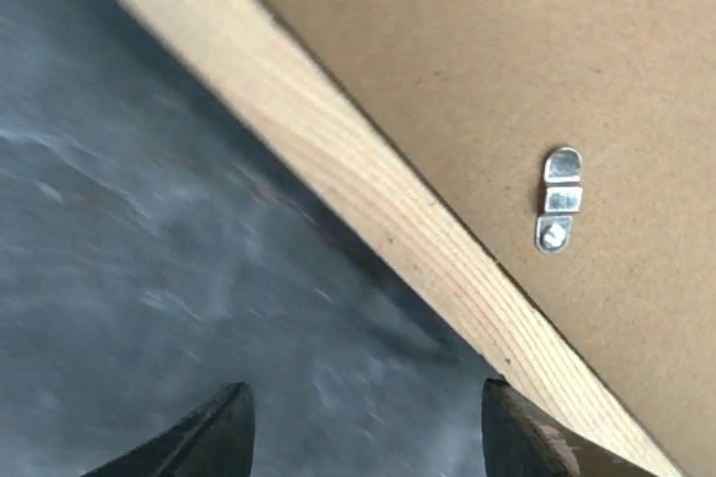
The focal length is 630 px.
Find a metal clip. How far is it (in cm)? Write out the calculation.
Pixel: (561, 168)
Edges: (553, 252), (567, 147)
Span in pixels = sqrt((567 - 553)^2 + (252 - 147)^2) = 106 px
True span ≈ 2.2 cm
Distance = focal length * true span / span in pixels = 630 * 2.2 / 106 = 13.1 cm
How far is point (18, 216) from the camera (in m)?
0.13
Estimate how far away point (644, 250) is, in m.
0.14
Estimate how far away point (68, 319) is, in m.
0.14
